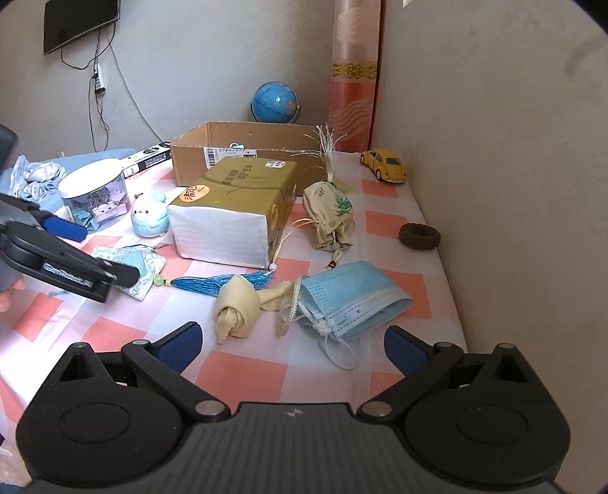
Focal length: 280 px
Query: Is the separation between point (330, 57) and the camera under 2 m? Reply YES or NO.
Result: YES
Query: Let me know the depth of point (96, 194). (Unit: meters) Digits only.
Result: 0.283
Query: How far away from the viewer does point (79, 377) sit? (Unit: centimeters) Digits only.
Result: 6.2
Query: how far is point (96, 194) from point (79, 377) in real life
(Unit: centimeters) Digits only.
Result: 30.9
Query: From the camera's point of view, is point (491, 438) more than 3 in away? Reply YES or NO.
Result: NO
